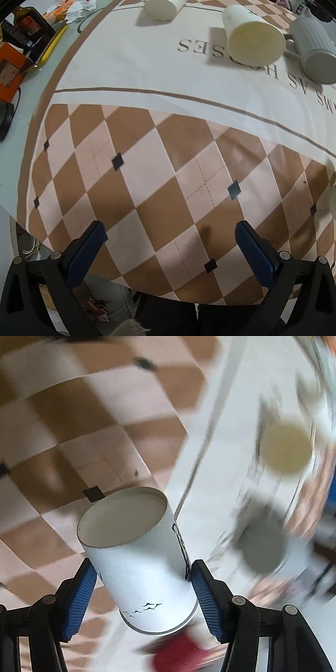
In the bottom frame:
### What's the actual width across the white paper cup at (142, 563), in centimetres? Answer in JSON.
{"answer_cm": 5.1}

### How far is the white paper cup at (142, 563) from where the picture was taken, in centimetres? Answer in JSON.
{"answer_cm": 9.0}

